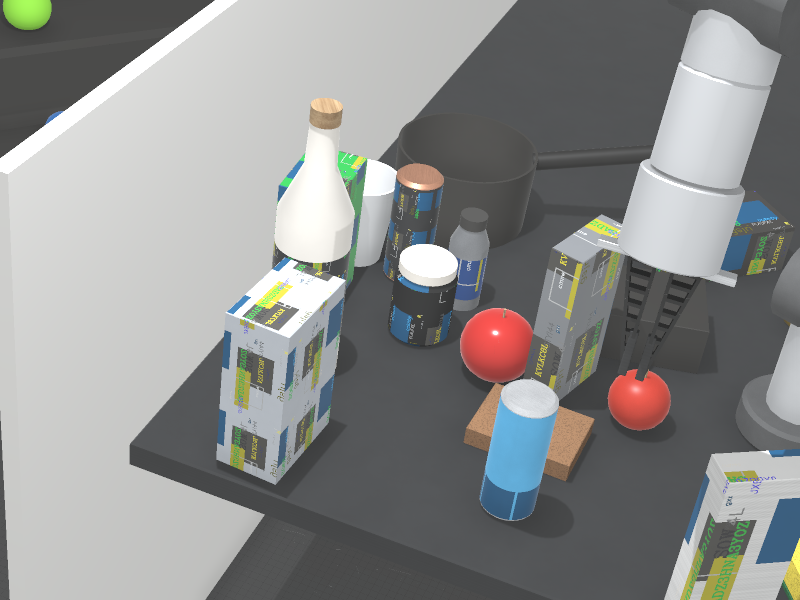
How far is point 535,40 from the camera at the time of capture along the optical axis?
7.321ft

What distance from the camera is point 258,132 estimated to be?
1.77 meters

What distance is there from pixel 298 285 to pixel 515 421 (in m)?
0.23

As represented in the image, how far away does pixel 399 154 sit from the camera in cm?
171.6

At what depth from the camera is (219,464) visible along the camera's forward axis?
53.73 inches

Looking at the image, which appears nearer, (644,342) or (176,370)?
(644,342)

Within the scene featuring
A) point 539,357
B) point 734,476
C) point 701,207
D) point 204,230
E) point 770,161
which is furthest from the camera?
point 770,161

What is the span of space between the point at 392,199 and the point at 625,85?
657 millimetres

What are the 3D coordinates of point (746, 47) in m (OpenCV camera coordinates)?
(0.237, -0.173, 0.986)

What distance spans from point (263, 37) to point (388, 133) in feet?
2.09

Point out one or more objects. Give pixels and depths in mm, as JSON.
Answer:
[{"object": "jar", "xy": [423, 295], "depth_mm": 1508}]

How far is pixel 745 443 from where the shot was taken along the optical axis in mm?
1486

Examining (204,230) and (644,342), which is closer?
(644,342)

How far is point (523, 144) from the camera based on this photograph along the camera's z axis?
1774mm

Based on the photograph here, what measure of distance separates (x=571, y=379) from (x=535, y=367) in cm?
5.0

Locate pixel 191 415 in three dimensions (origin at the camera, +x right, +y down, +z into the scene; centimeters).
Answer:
(-20.5, 11.4, 141.7)

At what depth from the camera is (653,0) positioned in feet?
7.94

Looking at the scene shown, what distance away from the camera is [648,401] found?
1.45 m
